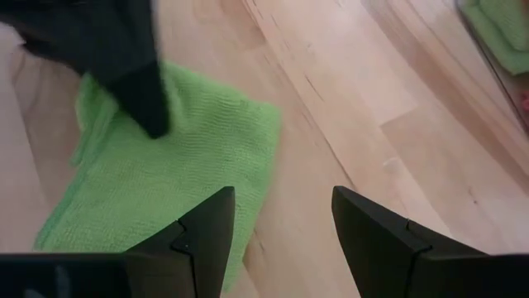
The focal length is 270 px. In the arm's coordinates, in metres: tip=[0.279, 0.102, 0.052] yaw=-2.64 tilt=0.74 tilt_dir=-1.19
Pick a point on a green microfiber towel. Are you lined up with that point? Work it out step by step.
Green microfiber towel: pixel (513, 58)
Where the gripper would land, going straight down: (268, 218)
Gap right in the picture ≈ 0.216 m
Gap up in the picture ≈ 0.140 m
Picture right, in the arm's axes = (cos(yaw), sin(yaw)) = (cos(-2.64), sin(-2.64)) = (-0.877, -0.481)
Picture up, in the arm's axes = (-sin(yaw), cos(yaw)) = (0.481, -0.877)
Move = gap right × picture right + gap up × picture up = 0.216 × (-0.877, -0.481) + 0.140 × (0.481, -0.877) = (-0.122, -0.227) m
New position = tip + move = (0.279, 0.102) + (-0.122, -0.227) = (0.157, -0.125) m
Length of the move = √((-0.122)² + (-0.227)²) = 0.258 m
Lined up (within 0.02 m)? 0.258 ≥ 0.02, so no
